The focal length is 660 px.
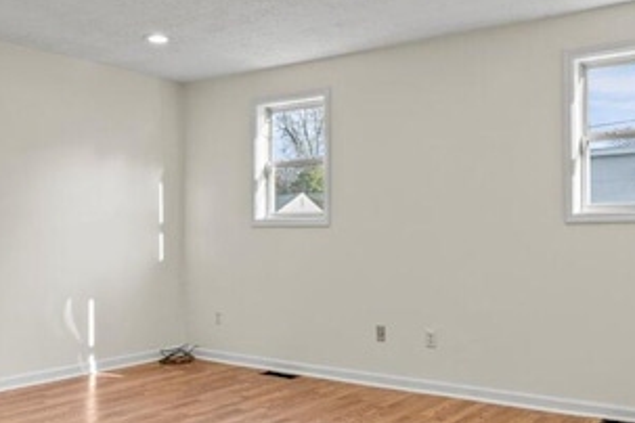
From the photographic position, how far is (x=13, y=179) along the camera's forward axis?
499 centimetres

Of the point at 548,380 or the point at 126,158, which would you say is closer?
the point at 548,380

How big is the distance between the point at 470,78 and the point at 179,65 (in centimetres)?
249

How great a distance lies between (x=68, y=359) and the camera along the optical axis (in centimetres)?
529

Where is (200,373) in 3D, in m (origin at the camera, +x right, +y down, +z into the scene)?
(-0.96, 1.34, 5.43)

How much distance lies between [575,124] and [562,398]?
1739 mm

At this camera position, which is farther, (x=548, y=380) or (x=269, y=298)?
(x=269, y=298)

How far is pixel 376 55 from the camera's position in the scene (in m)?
5.11

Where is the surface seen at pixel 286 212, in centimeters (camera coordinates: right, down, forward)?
(-27, 1, 577)

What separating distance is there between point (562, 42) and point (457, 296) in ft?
5.93

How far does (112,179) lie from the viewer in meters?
5.70

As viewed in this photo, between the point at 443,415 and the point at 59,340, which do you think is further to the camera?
the point at 59,340

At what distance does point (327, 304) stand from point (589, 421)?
2143 mm

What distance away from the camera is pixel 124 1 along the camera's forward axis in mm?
4067

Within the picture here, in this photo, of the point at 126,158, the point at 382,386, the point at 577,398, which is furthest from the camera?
the point at 126,158

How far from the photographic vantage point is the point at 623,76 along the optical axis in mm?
4141

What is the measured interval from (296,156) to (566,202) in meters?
2.36

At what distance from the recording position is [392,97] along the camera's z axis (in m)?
5.00

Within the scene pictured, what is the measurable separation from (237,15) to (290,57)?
42.2 inches

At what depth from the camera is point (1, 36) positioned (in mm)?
4833

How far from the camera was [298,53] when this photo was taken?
17.2ft

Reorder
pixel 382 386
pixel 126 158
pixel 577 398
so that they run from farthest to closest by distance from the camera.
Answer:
pixel 126 158, pixel 382 386, pixel 577 398

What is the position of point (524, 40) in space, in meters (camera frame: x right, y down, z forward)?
(1.37, -1.12, 4.39)
